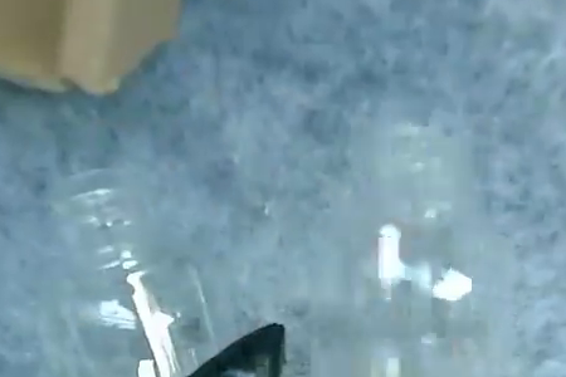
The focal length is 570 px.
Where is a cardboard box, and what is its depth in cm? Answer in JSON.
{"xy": [44, 11], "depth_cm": 9.5}
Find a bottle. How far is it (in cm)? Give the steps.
Location: (404, 376)
Edges: (342, 323), (504, 345)
Apparent span = √((504 - 342)² + (345 - 323)²) = 163 px
Real span ≈ 4.4 cm
Depth = focal length · real span / apparent span = 570 · 4.4 / 163 = 15.4 cm
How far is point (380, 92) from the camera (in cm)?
12.0
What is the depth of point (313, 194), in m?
0.13
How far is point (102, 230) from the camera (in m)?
0.14
